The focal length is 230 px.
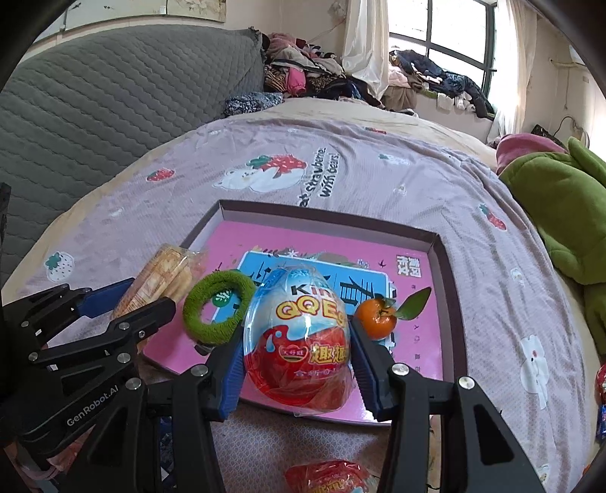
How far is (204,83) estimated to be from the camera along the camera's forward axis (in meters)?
0.751

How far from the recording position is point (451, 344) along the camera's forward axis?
17.9 centimetres

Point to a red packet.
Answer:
[325, 476]

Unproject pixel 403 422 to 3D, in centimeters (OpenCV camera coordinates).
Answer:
(2.9, 4.5, 5.1)

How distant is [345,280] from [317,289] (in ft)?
0.477

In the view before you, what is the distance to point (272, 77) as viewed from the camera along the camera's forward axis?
120.2 centimetres

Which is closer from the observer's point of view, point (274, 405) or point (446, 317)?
point (274, 405)

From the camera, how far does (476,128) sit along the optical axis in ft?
5.515

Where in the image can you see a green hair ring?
(215,311)

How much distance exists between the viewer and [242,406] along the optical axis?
0.511ft

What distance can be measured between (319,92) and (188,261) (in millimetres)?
1691

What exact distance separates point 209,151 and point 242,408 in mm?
545

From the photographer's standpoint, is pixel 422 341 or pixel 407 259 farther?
pixel 407 259

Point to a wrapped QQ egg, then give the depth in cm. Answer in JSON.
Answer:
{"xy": [299, 337], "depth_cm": 9.0}

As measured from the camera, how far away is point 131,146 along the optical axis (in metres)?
0.541

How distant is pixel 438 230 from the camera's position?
31.0 cm

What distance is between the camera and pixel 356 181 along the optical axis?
391mm

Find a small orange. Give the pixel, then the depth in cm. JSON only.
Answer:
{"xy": [377, 316], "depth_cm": 18.5}

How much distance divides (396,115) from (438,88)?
1.477 metres

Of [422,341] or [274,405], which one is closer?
[274,405]

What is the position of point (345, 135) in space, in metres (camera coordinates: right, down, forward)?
(0.127, -0.372, 0.586)
